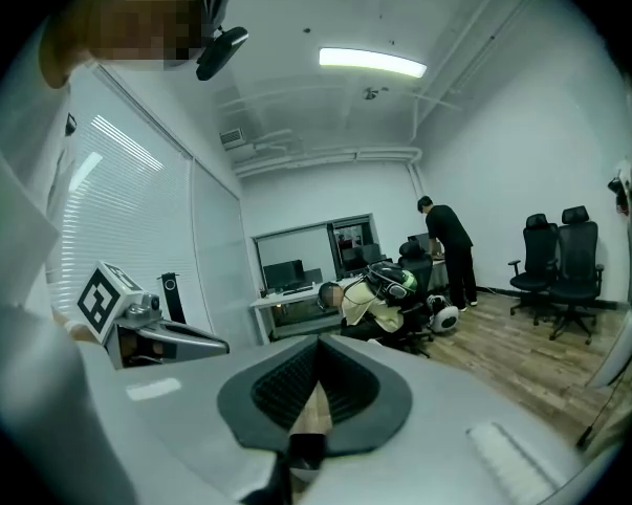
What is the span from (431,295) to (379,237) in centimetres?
131.5

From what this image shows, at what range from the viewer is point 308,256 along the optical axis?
2.769 meters

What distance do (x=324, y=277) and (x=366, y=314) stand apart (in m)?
1.509

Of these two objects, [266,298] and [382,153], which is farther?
[382,153]

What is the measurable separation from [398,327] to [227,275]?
1.766 metres

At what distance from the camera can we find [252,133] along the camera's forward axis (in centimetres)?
237.1

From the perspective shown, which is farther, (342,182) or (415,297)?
(342,182)

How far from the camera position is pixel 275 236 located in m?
2.765

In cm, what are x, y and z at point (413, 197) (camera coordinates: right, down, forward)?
(194.0, -111.3, 280.9)

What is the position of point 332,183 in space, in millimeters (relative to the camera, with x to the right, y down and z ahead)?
(300, -1239, 2740)

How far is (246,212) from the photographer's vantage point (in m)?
2.619

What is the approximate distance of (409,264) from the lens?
145.3 cm

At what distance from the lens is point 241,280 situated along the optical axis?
194.7 cm

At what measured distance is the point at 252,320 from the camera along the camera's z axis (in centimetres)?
195.7

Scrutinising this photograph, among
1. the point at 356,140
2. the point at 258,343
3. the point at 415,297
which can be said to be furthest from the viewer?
the point at 356,140

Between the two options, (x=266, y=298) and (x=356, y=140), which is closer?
(x=266, y=298)

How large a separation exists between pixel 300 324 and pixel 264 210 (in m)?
2.131

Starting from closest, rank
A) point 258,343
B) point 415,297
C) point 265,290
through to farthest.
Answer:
point 415,297 < point 258,343 < point 265,290

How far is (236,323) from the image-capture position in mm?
1531

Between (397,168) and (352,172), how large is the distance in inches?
39.73

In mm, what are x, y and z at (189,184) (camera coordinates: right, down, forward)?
(-1140, -619, 1158)

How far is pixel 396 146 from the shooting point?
8.053 feet

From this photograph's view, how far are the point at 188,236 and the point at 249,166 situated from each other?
1763 mm
